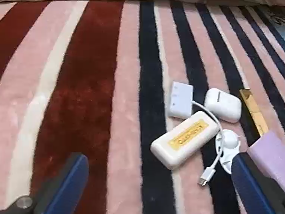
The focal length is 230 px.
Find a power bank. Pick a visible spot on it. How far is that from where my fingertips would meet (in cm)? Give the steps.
Where the fingertips would meet: pixel (159, 153), depth ≈ 13.1 cm
Power bank: pixel (186, 140), depth ≈ 23.3 cm
Ahead = object depth - fingertip depth = 23.3 - 13.1 = 10.2 cm
Right of the fingertips ≈ 2.7 cm
Down from the fingertips ≈ 1.3 cm
Straight-line distance = √(ahead² + right² + down²) = √(10.2² + 2.7² + 1.3²) = 10.6 cm
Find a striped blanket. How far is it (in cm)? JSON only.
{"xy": [71, 103], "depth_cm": 24.9}
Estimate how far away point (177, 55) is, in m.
0.36
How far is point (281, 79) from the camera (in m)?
0.39
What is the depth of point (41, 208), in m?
0.07
